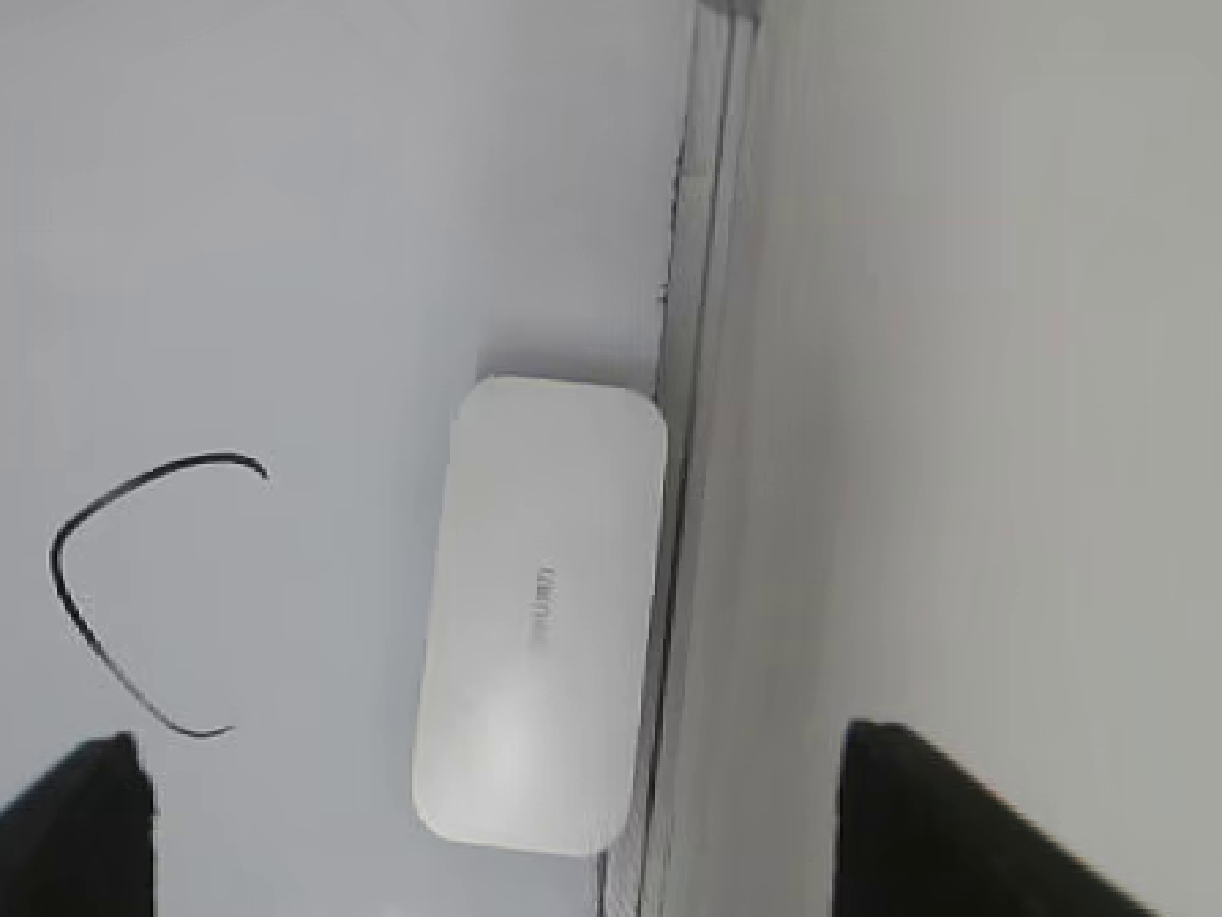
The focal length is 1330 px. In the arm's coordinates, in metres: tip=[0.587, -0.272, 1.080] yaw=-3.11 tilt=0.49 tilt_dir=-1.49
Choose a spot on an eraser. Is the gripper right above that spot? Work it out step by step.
Eraser: pixel (541, 618)
Going straight down, the gripper lands at: (498, 690)
Gap right in the image ≈ 0.014 m
Gap up in the image ≈ 0.022 m
Image right, in the arm's axes = (cos(yaw), sin(yaw)) = (cos(-3.11), sin(-3.11)) = (-1.000, -0.032)
Image up, in the arm's axes = (-sin(yaw), cos(yaw)) = (0.032, -1.000)
Move = gap right × image right + gap up × image up = 0.014 × (-1.000, -0.032) + 0.022 × (0.032, -1.000) = (-0.013, -0.022) m
Target = tip + move = (0.587, -0.272) + (-0.013, -0.022) = (0.574, -0.294) m
Distance to move = √((-0.013)² + (-0.022)²) = 0.026 m
Lined up (within 0.02 m)? 0.026 ≥ 0.02, so no
